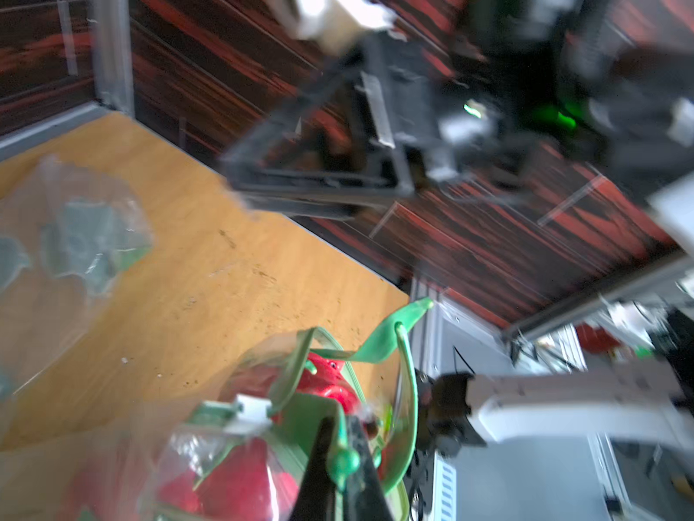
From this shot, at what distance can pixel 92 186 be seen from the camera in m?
0.366

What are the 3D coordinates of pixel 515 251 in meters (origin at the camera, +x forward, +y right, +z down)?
(0.603, 0.334, -0.017)

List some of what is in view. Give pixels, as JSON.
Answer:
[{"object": "empty clear bag", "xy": [19, 252]}]

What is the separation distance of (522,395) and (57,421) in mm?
519

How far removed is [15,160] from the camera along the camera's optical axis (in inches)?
16.12

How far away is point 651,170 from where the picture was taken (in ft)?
0.573

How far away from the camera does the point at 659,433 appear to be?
11.09 inches

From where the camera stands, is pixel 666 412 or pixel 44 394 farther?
pixel 44 394

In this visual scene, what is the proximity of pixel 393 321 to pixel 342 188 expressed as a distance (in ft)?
0.229

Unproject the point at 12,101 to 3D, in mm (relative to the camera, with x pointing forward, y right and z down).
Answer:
(419, -509, -226)

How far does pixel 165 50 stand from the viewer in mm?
503

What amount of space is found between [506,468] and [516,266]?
1.180 ft

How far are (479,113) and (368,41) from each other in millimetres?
79

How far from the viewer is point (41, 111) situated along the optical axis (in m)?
0.466

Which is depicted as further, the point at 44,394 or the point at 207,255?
the point at 207,255

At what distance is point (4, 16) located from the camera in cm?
36.0

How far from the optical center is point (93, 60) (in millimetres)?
507

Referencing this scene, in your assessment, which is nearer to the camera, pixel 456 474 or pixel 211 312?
pixel 211 312
